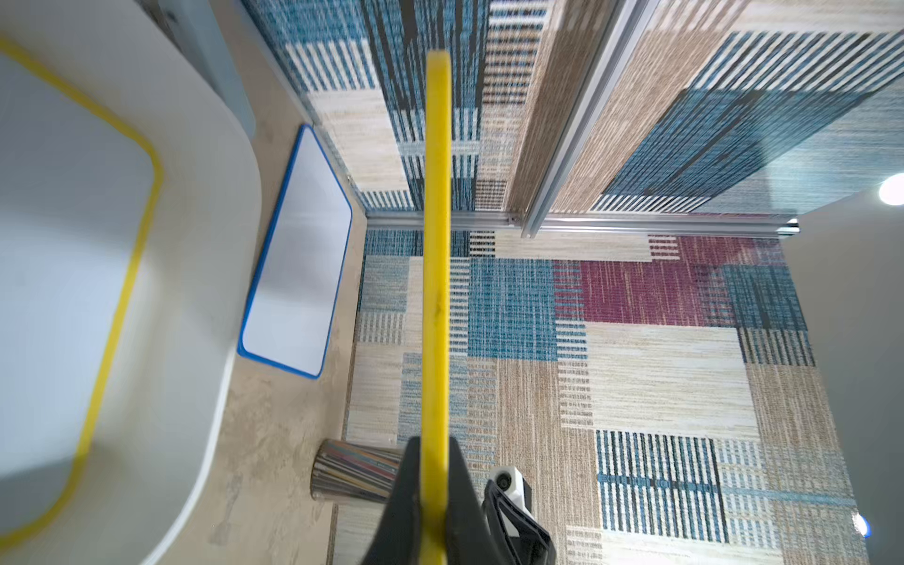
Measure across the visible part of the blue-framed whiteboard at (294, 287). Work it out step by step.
Actual size: about 29.2 cm
Endpoints: (278, 367), (323, 151)
Size in pixels = sqrt((323 - 278)^2 + (367 - 151)^2) = 221 px
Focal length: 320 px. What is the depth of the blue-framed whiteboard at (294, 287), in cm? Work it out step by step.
Distance from the camera = focal length * actual size / size in pixels = 320 * 29.2 / 221 = 42.3 cm
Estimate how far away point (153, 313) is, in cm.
21.7
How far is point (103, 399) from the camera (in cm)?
19.4
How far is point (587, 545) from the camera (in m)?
0.588
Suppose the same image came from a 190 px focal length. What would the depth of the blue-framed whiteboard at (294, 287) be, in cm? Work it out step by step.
Distance from the camera = focal length * actual size / size in pixels = 190 * 29.2 / 221 = 25.1 cm
